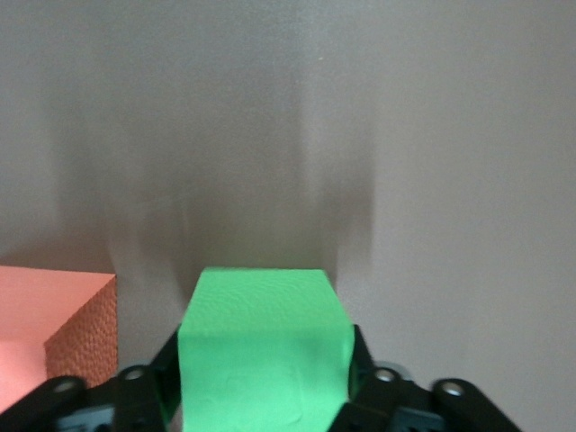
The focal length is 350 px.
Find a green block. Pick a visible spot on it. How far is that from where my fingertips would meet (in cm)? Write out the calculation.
Where the fingertips would meet: at (268, 351), depth ≈ 16.4 cm
Green block: at (266, 335), depth ≈ 11.8 cm
Forward = object depth - fingertip depth = 11.8 - 16.4 = -4.6 cm
Right of the fingertips ≈ 0.2 cm
Down from the fingertips ≈ -2.3 cm
Straight-line distance = √(forward² + right² + down²) = √((-4.6)² + 0.2² + (-2.3)²) = 5.1 cm
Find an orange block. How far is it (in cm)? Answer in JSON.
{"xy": [58, 323], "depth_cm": 12.5}
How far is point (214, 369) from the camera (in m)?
0.117
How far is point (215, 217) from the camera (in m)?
0.167
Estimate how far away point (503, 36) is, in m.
0.159
